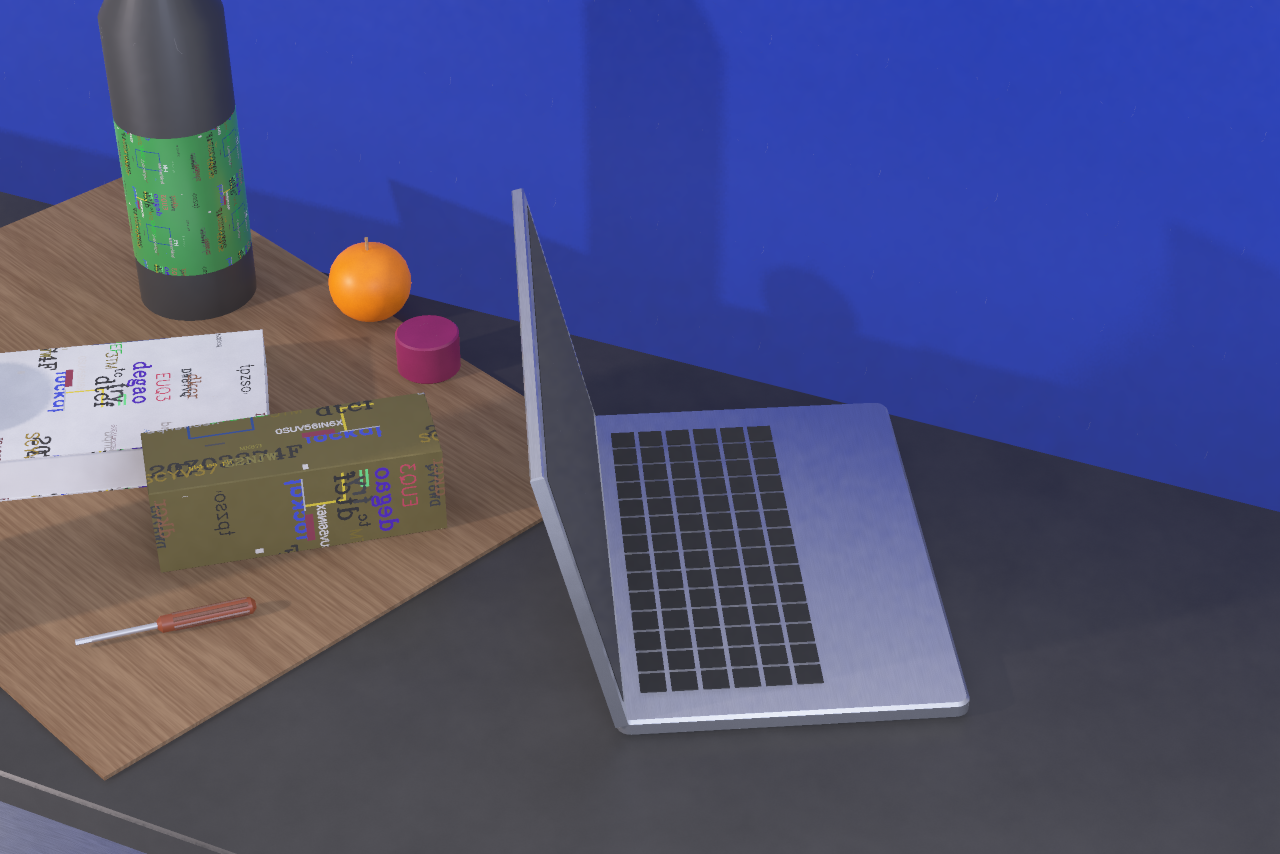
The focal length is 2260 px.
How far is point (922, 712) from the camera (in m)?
1.351
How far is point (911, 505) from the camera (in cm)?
150.5
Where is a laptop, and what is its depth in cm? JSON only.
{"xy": [731, 549], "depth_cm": 146.6}
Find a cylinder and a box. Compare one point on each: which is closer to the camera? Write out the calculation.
Cylinder: at (428, 349), depth ≈ 161.6 cm
Box: at (294, 481), depth ≈ 144.7 cm
Compare the depths: 144.7 < 161.6
Closer to the camera: box
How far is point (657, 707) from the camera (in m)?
1.348
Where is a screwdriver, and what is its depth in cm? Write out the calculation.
Location: (186, 619)
Edges: (75, 642), (255, 604)
Span in pixels = √((255 - 75)² + (642 - 604)²) = 184 px
Actual span ≈ 11.2 cm
Depth = focal length · actual span / span in pixels = 2260 · 11.2 / 184 = 137.6 cm
